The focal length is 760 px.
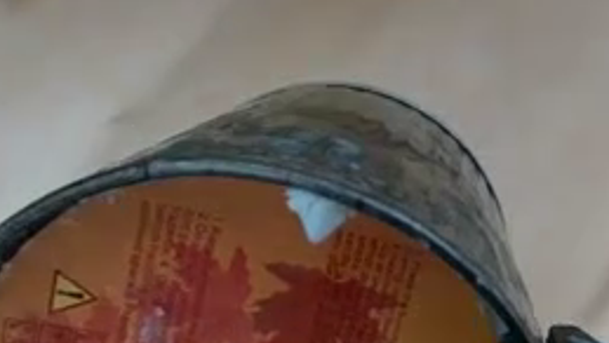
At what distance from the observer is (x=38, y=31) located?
289mm

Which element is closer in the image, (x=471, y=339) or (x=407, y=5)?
(x=471, y=339)

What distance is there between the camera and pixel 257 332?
113mm

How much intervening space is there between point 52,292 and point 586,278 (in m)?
0.254

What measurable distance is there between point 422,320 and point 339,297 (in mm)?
12

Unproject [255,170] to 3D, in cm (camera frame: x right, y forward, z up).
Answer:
(-0.5, 8.5, 0.0)

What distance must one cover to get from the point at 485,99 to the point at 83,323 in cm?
23.0

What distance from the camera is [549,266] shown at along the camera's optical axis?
309 millimetres

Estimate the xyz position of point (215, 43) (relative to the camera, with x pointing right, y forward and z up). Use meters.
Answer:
(-0.031, 0.297, 0.047)

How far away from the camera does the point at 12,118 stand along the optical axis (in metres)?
0.285

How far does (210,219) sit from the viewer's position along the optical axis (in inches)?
4.20

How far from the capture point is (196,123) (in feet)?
0.962

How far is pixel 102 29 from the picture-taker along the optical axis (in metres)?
0.292

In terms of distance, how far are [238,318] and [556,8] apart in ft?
0.835

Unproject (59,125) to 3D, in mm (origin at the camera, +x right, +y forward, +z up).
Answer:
(-82, 287, 15)

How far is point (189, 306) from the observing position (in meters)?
0.112

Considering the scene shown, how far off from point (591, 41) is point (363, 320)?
25.2 centimetres

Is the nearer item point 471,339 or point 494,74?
point 471,339

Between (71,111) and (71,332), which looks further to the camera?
(71,111)

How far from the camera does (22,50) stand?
0.287m

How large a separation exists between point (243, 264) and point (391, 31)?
0.701ft
